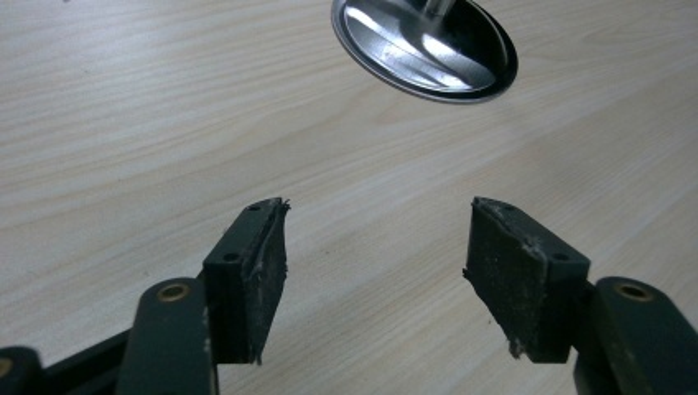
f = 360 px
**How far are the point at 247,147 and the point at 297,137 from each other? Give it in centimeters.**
Estimated: 2.7 centimeters.

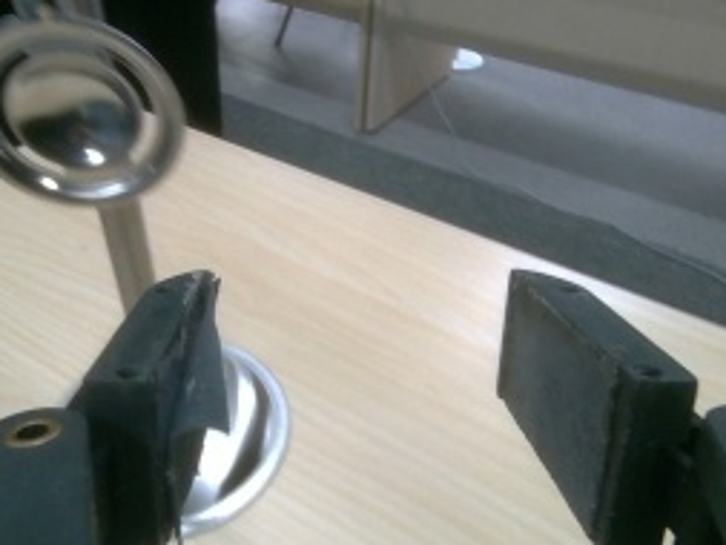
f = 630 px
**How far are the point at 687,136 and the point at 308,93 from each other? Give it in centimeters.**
Estimated: 124.4 centimeters.

